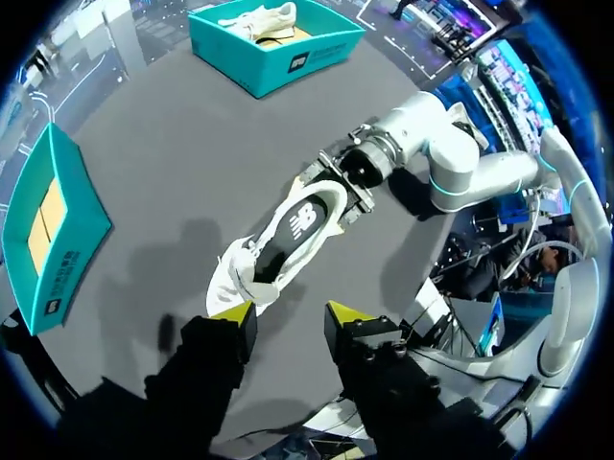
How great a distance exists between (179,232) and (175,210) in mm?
42

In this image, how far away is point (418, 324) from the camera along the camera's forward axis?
70.2 cm

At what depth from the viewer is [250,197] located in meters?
0.358

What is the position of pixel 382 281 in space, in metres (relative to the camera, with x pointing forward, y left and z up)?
(0.414, -0.182, -0.115)

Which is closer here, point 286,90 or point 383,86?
point 286,90

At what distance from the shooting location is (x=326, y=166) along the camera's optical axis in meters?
0.329

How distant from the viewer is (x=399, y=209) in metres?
0.448

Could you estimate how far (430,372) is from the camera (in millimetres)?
457

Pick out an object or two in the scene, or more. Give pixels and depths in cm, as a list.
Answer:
- shoe (296, 225): 33.0 cm

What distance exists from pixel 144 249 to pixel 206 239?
0.131 meters

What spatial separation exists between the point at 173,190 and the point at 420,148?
1.545ft

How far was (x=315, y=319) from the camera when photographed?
36.6 cm

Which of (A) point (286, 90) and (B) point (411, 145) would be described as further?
(A) point (286, 90)

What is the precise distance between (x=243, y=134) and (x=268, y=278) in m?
0.282

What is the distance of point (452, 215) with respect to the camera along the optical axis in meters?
0.513

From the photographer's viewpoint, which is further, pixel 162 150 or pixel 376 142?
pixel 162 150

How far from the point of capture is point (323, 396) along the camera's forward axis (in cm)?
34.8

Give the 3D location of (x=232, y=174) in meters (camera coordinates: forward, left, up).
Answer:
(0.353, 0.125, 0.101)
